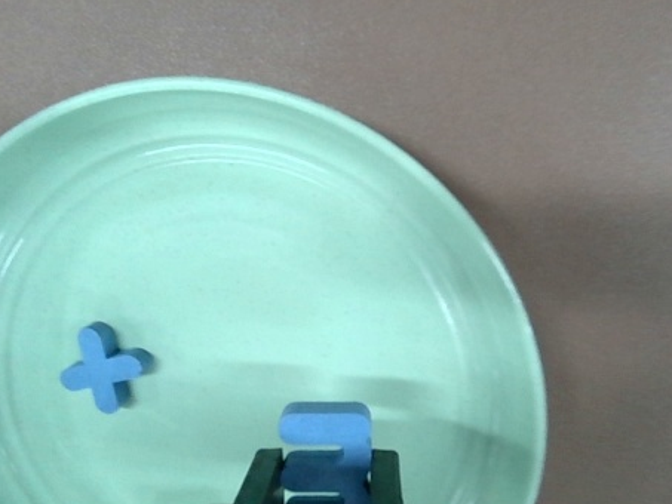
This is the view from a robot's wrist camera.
<question>What is the distance between pixel 150,43 and the green plate near 254,221, measured point to point? Answer in cm. A rough figure will do. Just the number.</question>
<answer>6</answer>
